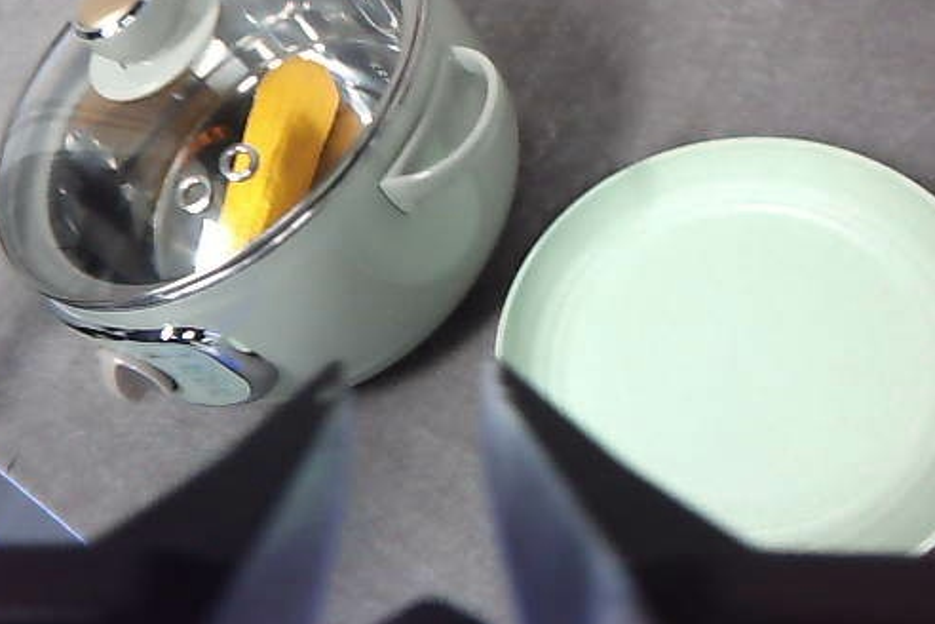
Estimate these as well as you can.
To tow the lid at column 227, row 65 toward the nearer side edge of the picture, do you pull it right?
Answer: No
If the plate at column 768, row 322 were shoved to the right across the picture, would it head toward the middle or the edge?
Answer: The edge
Should a person facing the camera turn right to look at the lid?
Answer: Yes
